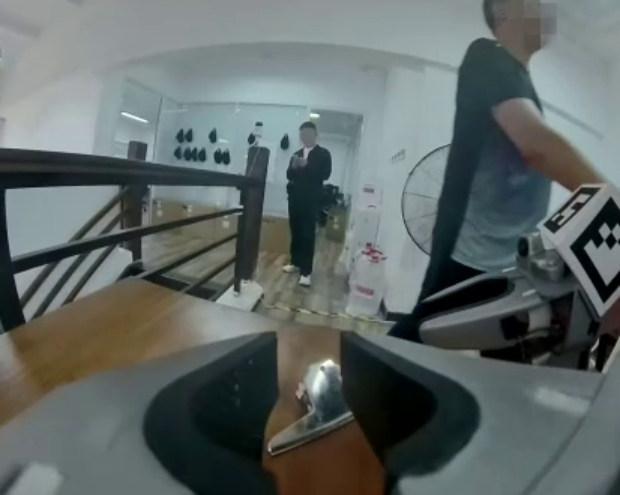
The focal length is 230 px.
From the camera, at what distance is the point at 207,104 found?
10.491ft

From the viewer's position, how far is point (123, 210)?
1865 mm

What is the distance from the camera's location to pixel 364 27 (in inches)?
48.73

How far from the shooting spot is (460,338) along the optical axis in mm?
156

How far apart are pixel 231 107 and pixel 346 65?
1.963m

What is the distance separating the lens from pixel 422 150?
4.833ft

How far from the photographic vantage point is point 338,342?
39.4 cm

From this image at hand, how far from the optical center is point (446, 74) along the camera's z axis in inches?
51.31

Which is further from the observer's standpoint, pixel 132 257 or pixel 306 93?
pixel 306 93

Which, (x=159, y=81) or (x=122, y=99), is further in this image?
(x=159, y=81)

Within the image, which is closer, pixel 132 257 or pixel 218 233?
pixel 132 257

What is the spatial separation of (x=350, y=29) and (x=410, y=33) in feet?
1.551

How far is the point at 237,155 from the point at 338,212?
7.272 ft

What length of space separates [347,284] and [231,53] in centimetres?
258.9

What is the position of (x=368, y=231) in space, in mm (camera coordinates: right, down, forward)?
(696, -181, 2640)

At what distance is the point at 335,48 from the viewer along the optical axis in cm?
135.0

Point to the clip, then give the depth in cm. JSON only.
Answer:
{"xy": [311, 405], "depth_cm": 23.6}

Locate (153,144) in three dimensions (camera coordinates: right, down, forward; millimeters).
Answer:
(-2567, -1634, 3035)
